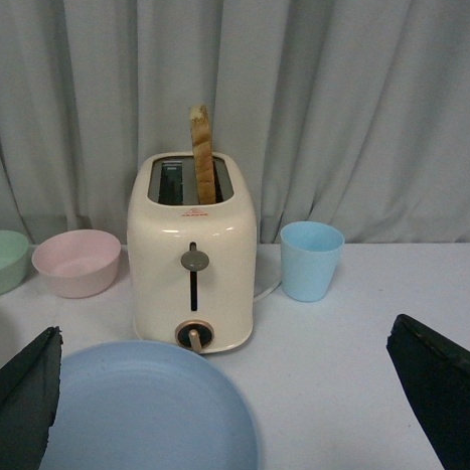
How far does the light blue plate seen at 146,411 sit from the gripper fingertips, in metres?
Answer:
Measured at the fingertips, my distance to the light blue plate seen at 146,411 is 0.304 metres.
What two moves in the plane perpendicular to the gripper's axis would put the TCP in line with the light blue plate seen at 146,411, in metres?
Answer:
To center the light blue plate seen at 146,411 on the tool axis, the gripper moves 0.036 metres left and 0.253 metres down.
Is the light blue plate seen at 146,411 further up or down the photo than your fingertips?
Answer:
The light blue plate seen at 146,411 is further down in the photo.
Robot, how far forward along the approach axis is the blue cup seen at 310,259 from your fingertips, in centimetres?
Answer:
For the fingertips to be even with the blue cup seen at 310,259, the arm must advance 32.0 centimetres.
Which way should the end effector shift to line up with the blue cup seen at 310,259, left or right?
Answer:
The blue cup seen at 310,259 lies to the gripper's right.
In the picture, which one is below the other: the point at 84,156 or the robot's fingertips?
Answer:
The robot's fingertips appear below the point at 84,156 in the picture.
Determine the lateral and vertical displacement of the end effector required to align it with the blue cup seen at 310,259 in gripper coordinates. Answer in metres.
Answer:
The in-plane displacement from the gripper axis to the blue cup seen at 310,259 amounts to 0.148 metres right and 0.186 metres down.
